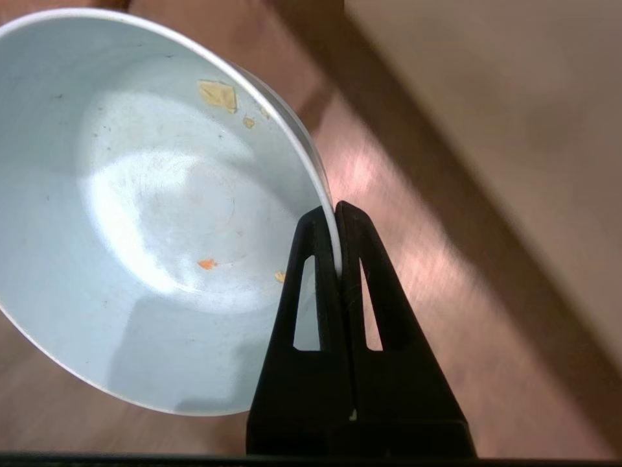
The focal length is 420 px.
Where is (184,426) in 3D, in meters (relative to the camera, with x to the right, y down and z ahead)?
(-0.177, 0.269, 0.571)

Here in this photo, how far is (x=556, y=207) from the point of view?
360mm

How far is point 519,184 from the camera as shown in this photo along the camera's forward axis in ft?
1.276

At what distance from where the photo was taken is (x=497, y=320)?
55.5 cm

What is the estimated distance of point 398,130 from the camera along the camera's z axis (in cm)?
57.8

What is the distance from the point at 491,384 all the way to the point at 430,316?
0.384ft

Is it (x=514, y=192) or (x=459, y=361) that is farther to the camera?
(x=459, y=361)

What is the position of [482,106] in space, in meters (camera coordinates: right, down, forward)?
(0.146, -0.108, 0.358)

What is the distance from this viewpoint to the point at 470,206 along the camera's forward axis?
56.5 centimetres

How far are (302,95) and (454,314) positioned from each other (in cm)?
36.8

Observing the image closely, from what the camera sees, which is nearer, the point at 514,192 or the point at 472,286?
the point at 514,192

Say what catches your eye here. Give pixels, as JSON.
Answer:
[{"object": "pale blue dish", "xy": [123, 214]}]

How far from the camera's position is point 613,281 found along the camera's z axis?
0.350 metres

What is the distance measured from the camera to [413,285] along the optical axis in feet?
1.855

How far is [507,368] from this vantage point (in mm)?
548

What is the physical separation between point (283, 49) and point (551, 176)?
405 mm

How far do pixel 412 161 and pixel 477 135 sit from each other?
0.584ft
